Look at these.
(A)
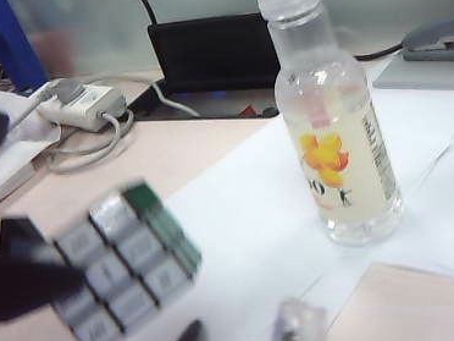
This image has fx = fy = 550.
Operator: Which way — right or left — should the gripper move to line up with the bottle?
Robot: Right.
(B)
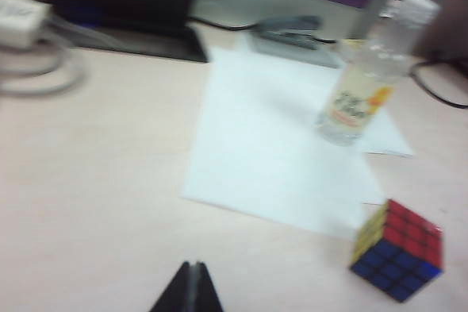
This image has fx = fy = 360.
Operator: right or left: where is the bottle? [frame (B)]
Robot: Right.
